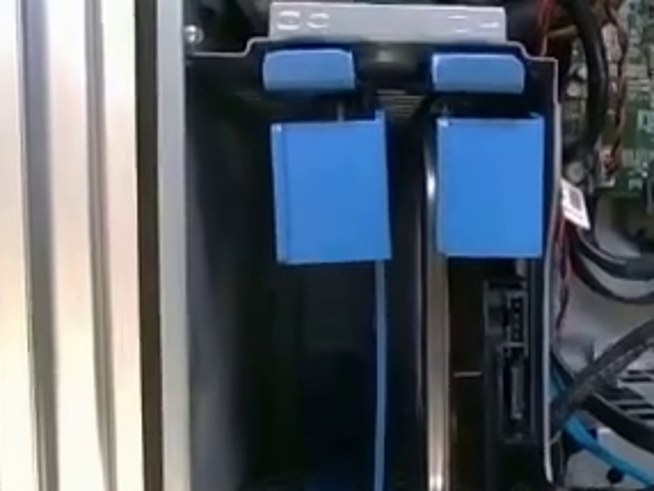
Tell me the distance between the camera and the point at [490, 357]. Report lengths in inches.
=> About 6.9 inches.
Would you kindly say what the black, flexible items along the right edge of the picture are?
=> Cables
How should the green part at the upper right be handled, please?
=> Gently, by its edges, avoiding static
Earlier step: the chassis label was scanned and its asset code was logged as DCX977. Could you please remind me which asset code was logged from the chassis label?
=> DCX977
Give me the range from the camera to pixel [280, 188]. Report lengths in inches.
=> About 6.7 inches.
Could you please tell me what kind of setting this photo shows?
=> Inside an electronics chassis
